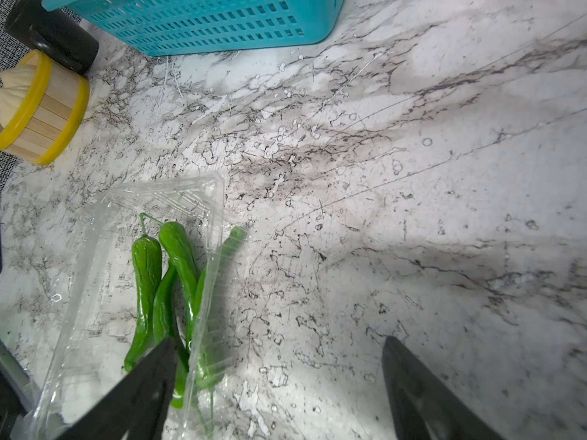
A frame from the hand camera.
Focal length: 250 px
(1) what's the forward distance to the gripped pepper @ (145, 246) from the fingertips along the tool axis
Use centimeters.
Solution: 10.8 centimeters forward.
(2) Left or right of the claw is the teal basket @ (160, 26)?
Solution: Confirmed: left.
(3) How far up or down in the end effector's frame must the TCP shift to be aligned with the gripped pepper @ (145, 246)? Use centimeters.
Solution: It's 2.7 centimeters down.
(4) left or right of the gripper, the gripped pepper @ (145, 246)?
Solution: Pretty sure it's left.
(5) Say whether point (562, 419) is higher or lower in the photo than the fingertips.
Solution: Point (562, 419) is lower in the photo.
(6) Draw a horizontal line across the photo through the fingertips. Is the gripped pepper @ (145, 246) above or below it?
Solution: The gripped pepper @ (145, 246) appears above the fingertips in the photo.
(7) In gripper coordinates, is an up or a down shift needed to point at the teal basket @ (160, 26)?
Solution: The gripper should go up.
